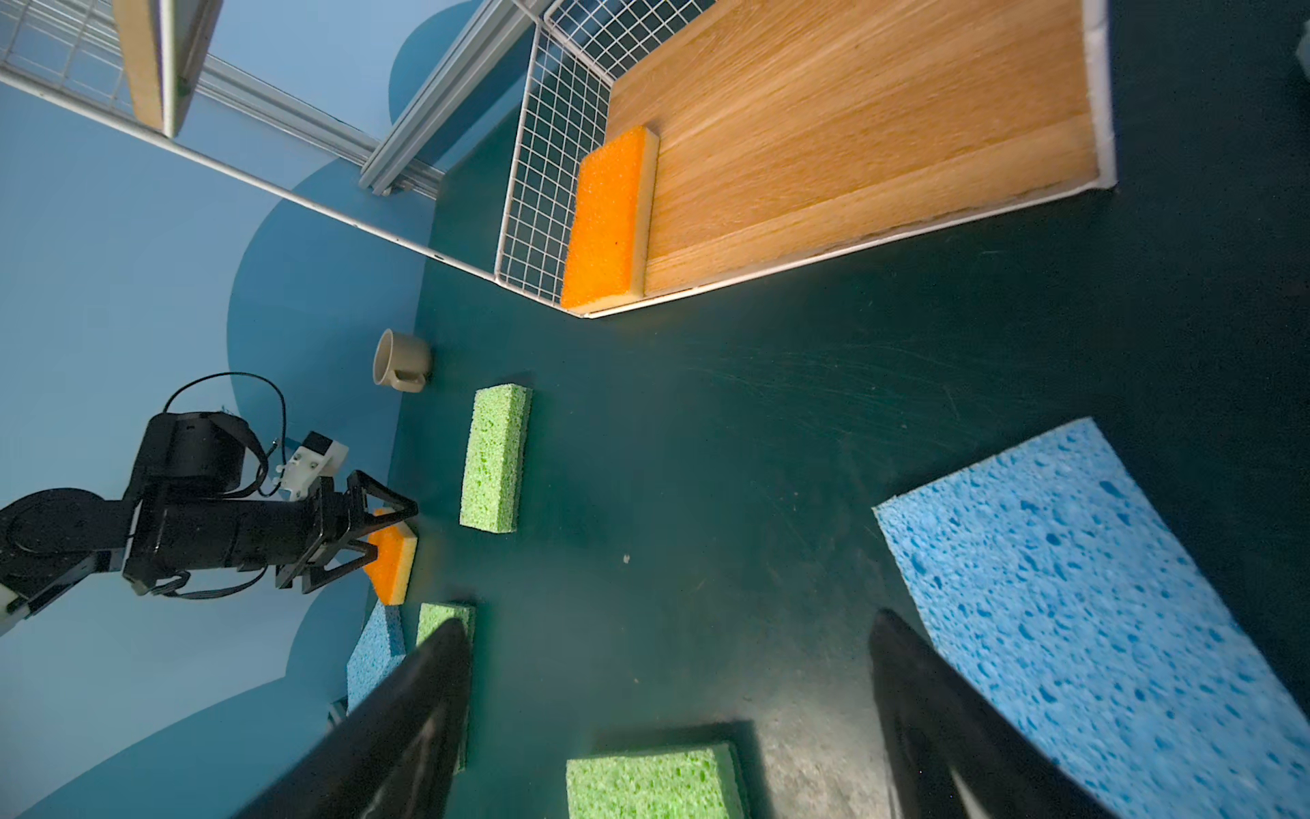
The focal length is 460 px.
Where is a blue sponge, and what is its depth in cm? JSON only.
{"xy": [1075, 615], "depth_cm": 14.0}
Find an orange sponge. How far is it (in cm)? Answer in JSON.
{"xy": [616, 177], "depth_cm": 32.3}
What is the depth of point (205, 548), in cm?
37.4
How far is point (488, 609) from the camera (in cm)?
39.7
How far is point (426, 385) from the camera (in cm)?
60.4
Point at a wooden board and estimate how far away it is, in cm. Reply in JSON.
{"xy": [843, 121], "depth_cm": 22.9}
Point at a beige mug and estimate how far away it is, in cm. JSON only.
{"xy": [402, 360], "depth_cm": 56.3}
